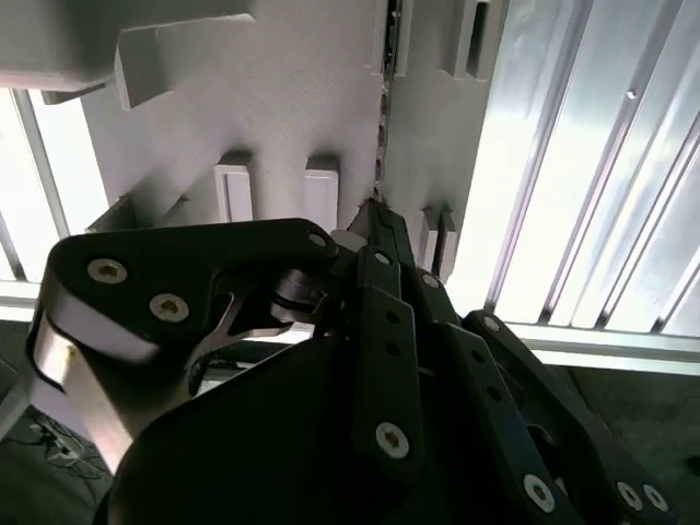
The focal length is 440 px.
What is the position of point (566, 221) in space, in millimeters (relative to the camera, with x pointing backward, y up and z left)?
(-254, 22, -128)

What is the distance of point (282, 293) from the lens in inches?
4.55

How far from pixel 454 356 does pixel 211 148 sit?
0.18 m

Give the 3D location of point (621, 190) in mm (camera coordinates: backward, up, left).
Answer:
(-242, 38, -154)

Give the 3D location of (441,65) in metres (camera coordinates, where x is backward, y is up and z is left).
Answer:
(-0.205, 0.092, -0.044)

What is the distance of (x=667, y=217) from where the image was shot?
249 mm

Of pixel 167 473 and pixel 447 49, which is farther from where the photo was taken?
pixel 447 49

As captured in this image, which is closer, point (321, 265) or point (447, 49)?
point (321, 265)

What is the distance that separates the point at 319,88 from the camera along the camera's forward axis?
213mm

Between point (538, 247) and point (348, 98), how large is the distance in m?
0.14

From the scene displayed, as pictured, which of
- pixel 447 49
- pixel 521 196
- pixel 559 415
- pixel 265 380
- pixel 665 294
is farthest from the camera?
pixel 665 294

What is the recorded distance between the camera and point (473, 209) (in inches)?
9.89

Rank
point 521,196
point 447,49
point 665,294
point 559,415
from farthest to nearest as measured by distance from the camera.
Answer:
point 665,294
point 521,196
point 447,49
point 559,415

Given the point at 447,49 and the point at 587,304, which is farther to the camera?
the point at 587,304

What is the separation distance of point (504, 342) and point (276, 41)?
0.557ft

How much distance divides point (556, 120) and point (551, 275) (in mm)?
99

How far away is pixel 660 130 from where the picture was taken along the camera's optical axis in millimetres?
224

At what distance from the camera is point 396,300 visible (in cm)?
10.4

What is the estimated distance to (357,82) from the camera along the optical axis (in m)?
0.21

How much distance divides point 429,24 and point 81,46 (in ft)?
0.52

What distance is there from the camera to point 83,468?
1739 millimetres

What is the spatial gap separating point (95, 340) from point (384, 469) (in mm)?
51

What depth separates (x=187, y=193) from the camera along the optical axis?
24.5 cm
